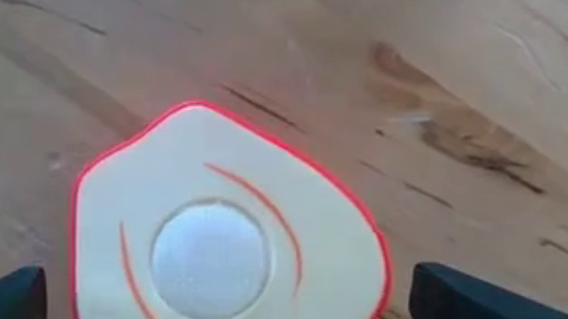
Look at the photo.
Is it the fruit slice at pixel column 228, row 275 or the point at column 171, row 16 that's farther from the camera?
the point at column 171, row 16
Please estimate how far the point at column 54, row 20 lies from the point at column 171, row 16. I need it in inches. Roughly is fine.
1 inch
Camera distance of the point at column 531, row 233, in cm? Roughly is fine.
14 centimeters
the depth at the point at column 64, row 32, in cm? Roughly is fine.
12 centimeters
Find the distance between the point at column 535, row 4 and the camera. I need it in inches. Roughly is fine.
5 inches
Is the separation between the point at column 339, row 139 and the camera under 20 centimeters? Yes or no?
yes
